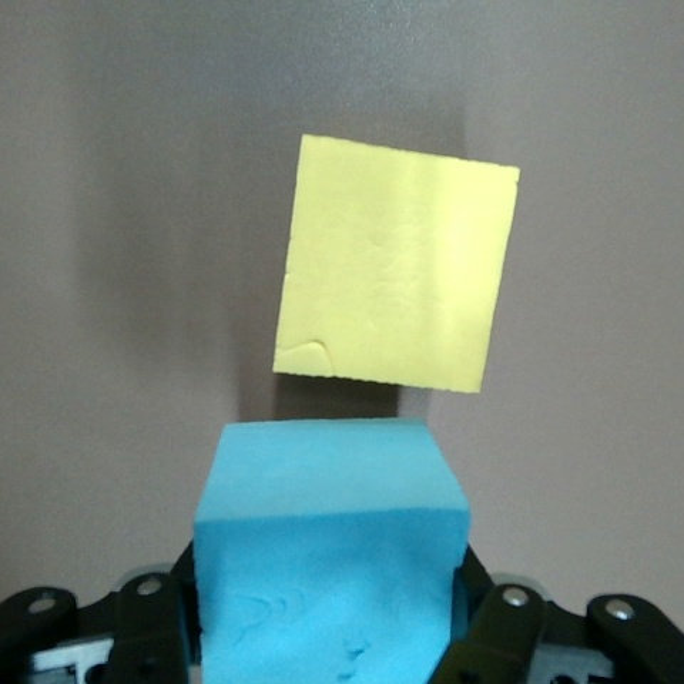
- the yellow block @ (398, 242) width, estimated: 2.3 inches
- more distant: the yellow block @ (398, 242) or the light blue block @ (331, 526): the yellow block
